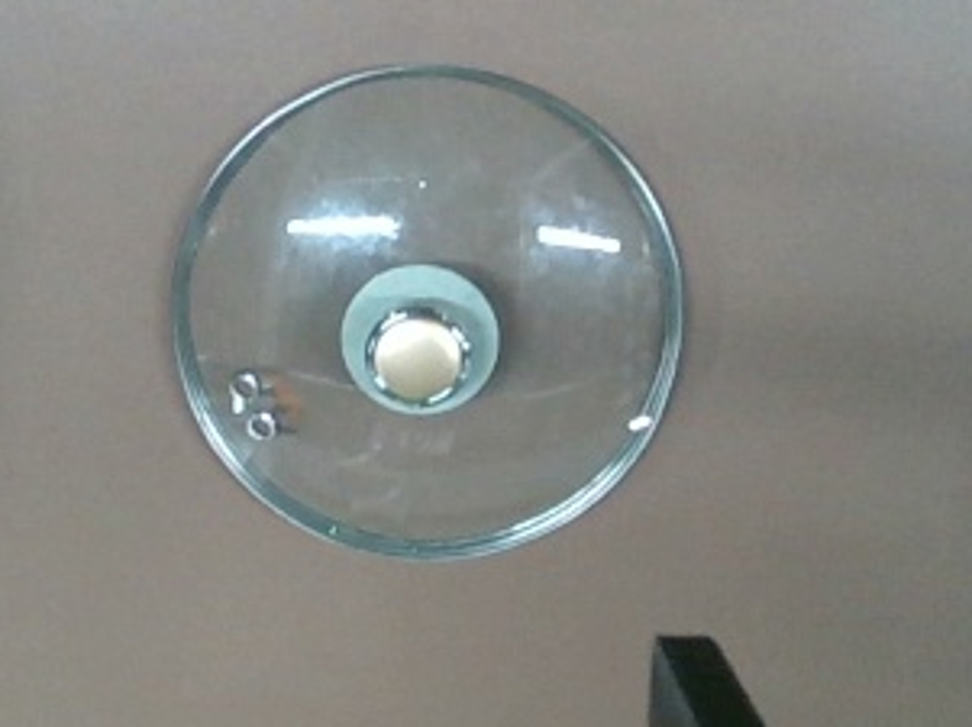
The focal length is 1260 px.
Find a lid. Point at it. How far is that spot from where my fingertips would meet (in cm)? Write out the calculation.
Where the fingertips would meet: at (283, 703), depth ≈ 16.4 cm
Lid: at (427, 282), depth ≈ 56.7 cm
Ahead = object depth - fingertip depth = 56.7 - 16.4 = 40.3 cm
Right of the fingertips ≈ 4.0 cm
Down from the fingertips ≈ -3.9 cm
Distance = sqrt(ahead^2 + right^2 + down^2) = sqrt(40.3^2 + 4.0^2 + (-3.9)^2) = 40.7 cm
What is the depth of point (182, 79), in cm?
58.5
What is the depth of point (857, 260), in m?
0.579
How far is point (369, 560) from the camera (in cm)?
62.5
